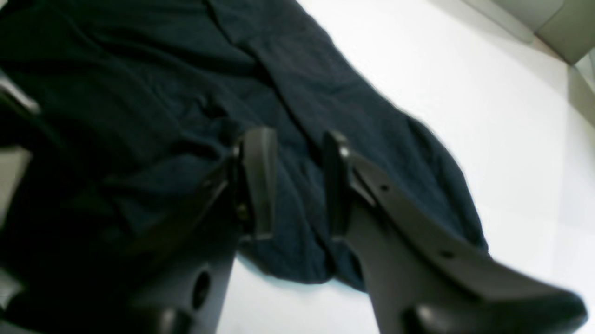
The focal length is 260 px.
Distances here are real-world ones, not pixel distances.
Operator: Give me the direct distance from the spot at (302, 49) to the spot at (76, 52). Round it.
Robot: 9 inches
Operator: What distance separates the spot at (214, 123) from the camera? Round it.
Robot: 10 inches
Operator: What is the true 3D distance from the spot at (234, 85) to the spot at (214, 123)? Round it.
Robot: 2 inches
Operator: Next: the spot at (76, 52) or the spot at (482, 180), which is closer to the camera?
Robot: the spot at (76, 52)
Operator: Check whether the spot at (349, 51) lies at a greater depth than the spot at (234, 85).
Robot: yes
